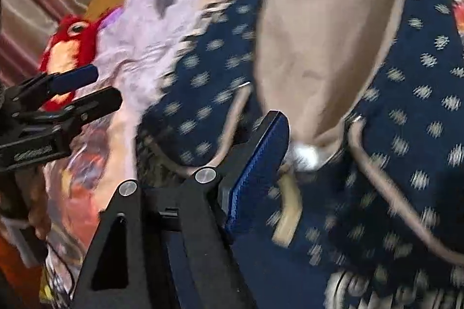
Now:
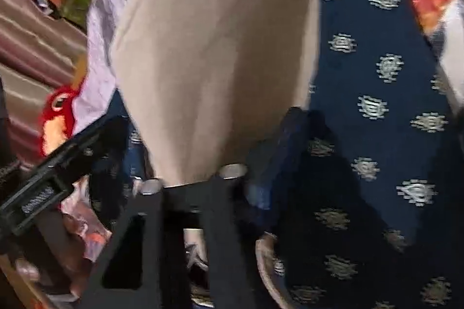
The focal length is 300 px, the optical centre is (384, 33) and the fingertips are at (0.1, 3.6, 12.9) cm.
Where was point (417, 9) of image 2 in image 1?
[457, 20]
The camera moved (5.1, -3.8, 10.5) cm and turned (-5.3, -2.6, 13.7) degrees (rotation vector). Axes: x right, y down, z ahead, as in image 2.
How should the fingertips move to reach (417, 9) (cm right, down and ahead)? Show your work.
Match in image 1: (457, 20)
Lens distortion: small
Without the rotation = (457, 20) rotated by (5.3, 2.6, -13.7) degrees = (464, -27)
Parallax in x = 464 - 417 = 47 px
Pixels from centre = 464 - 384 = 80 px
Depth = (focal length * move right - pixels from centre * move ahead) / parallax = (300 * 5.1 - 80 * 10.5) / 47 = (1530 - 840) / 47 = 690 / 47 = 14.7 cm
Right of the camera = (x - centre x) * depth / focal length = (417 - 384) * 14.7 / 300 = 1.6 cm
Down from the camera = (y - centre y) * depth / focal length = (9 - 33) * 14.7 / 300 = -1.2 cm
From the fingertips = (right, down, depth) - fingertips = (1.6, -1.2, 14.7) - (0.1, 3.6, 12.9) = (1.5, -4.8, 1.8) cm
Would the fingertips close on that exact spot? no
